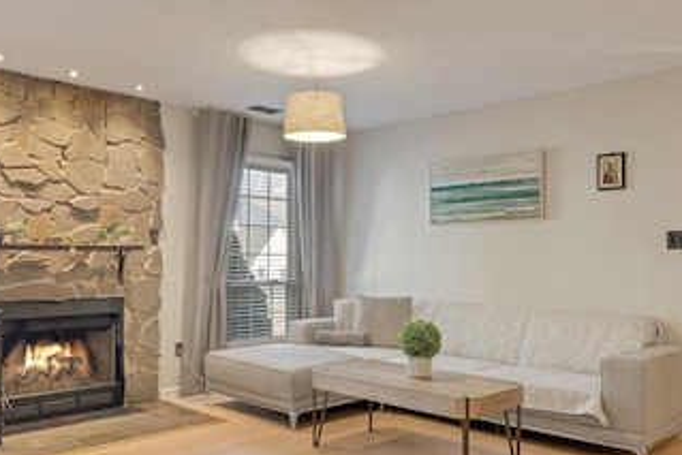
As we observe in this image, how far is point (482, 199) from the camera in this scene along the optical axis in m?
5.53

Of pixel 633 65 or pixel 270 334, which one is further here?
pixel 270 334

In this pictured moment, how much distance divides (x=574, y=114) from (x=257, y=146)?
294 centimetres

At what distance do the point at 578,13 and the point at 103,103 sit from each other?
143 inches

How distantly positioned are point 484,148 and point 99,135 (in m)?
3.21

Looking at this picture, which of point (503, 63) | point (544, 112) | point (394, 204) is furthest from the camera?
point (394, 204)

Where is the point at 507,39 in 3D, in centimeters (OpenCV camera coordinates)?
(101, -114, 391)

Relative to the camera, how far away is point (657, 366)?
3791 mm

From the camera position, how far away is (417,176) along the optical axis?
609 centimetres

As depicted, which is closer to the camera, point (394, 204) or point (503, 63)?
point (503, 63)

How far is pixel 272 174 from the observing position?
6525 mm

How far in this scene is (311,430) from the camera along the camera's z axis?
181 inches

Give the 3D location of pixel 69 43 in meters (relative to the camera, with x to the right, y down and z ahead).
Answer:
(-1.70, -1.15, 4.08)

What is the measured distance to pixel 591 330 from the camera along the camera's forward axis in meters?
4.57

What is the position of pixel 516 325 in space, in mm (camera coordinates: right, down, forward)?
(1379, 777, 4991)

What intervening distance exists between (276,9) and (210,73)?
1394 mm

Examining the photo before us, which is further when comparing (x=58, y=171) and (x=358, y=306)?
(x=358, y=306)

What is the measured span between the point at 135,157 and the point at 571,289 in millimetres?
3698

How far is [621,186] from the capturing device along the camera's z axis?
470 centimetres

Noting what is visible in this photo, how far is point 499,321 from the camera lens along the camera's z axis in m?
5.09

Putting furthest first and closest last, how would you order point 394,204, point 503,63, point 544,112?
point 394,204
point 544,112
point 503,63

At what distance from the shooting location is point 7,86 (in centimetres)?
469

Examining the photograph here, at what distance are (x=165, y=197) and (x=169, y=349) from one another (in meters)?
1.33
